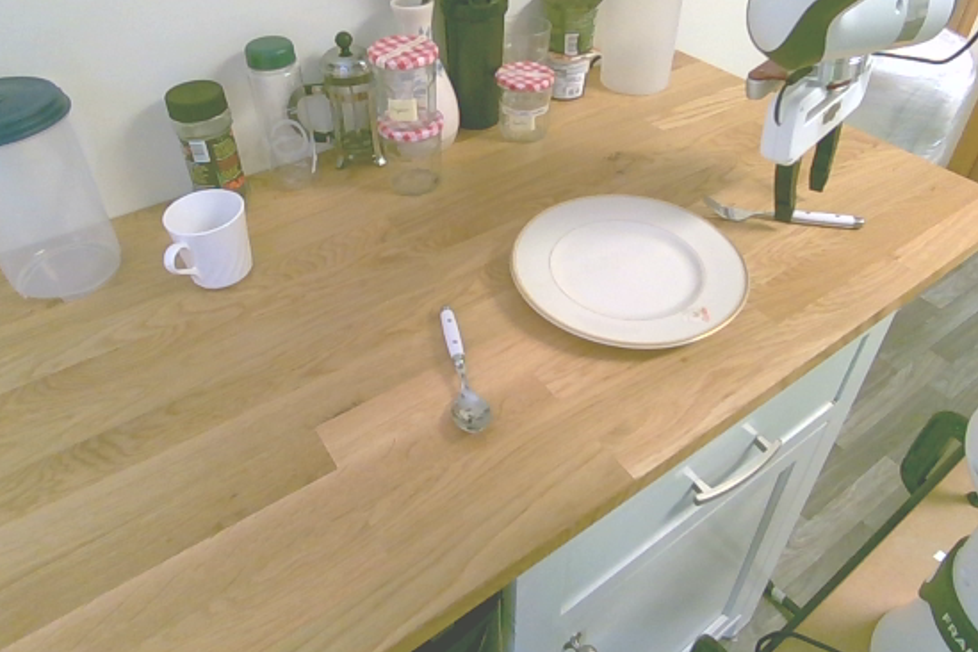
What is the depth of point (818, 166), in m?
0.87
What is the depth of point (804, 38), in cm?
60.1
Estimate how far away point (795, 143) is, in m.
0.74
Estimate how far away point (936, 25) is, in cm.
61.9
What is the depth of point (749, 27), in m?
0.66
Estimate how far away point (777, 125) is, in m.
0.73
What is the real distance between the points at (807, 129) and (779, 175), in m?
0.07
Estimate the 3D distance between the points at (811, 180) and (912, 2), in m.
0.32
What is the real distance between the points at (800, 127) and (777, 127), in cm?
2.6
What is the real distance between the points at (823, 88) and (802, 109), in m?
0.05
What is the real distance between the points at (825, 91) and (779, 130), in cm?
7.6
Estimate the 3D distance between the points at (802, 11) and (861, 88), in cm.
30.2
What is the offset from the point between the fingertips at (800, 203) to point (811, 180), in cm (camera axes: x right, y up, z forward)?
2.3, 3.0, 2.0
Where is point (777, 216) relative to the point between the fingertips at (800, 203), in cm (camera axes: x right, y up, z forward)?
-3.9, -1.6, -2.4
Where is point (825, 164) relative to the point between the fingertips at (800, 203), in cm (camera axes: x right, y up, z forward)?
2.9, 4.8, -0.3
